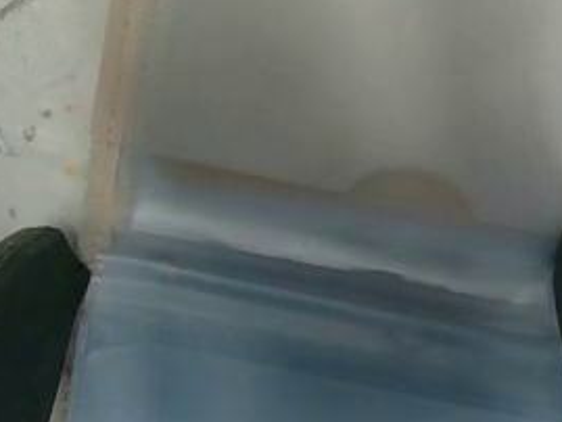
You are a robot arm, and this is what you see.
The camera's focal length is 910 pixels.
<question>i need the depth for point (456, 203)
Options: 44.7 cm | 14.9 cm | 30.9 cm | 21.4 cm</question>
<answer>14.9 cm</answer>
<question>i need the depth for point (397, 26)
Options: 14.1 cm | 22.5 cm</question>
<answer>14.1 cm</answer>
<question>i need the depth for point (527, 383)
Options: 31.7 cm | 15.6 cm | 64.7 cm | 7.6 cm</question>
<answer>15.6 cm</answer>
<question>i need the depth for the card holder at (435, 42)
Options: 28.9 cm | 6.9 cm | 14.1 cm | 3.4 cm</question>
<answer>14.1 cm</answer>
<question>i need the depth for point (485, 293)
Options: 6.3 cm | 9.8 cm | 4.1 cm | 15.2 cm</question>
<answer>15.2 cm</answer>
